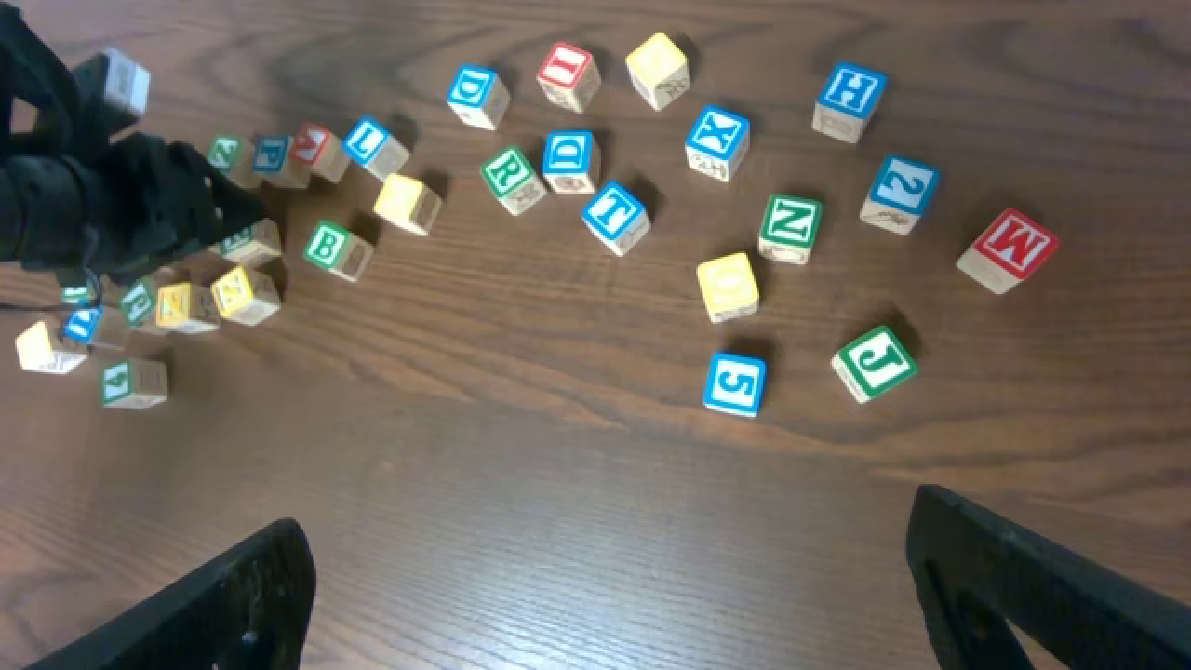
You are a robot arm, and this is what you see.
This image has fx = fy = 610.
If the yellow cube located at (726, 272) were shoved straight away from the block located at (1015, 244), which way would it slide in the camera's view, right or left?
left
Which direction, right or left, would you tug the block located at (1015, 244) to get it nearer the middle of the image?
left
